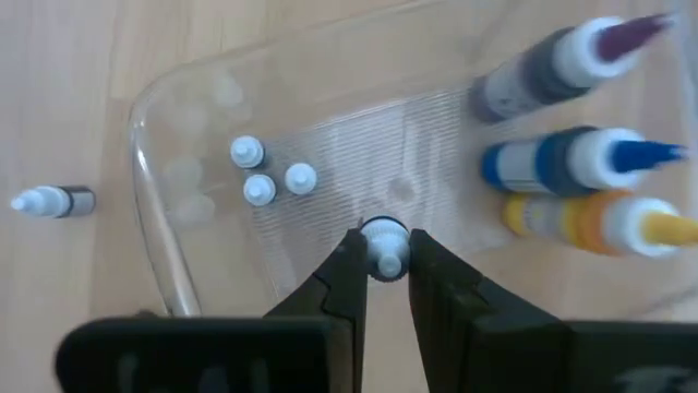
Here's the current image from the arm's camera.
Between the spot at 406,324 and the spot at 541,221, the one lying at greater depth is the spot at 406,324.
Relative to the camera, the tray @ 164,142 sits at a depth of 221 mm.
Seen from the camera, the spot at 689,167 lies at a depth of 274 mm.
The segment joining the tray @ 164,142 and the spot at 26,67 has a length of 89 mm.
